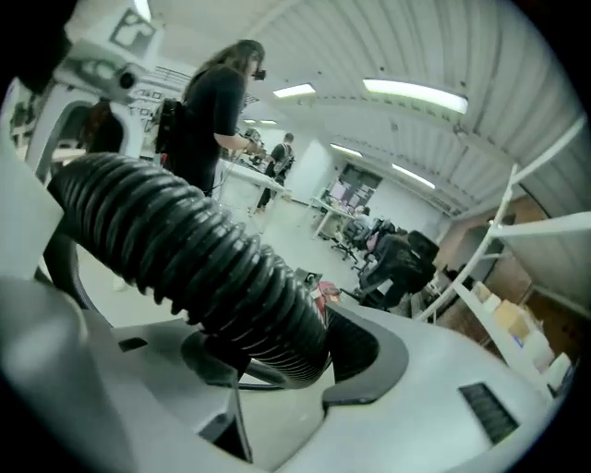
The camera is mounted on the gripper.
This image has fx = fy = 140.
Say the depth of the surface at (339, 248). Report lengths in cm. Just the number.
331.7

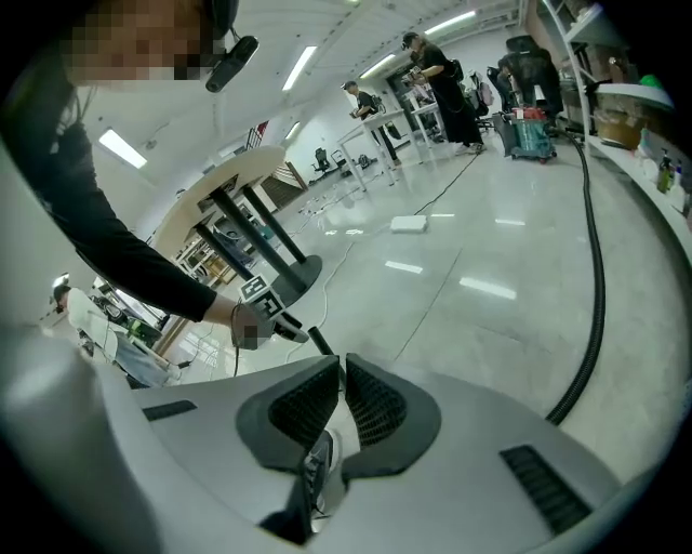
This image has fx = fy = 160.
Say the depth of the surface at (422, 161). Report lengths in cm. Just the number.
191.6

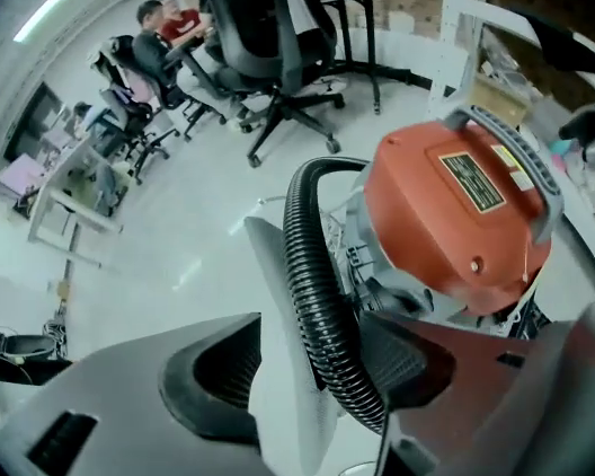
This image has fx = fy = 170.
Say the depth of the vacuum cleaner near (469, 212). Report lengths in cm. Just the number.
9.2

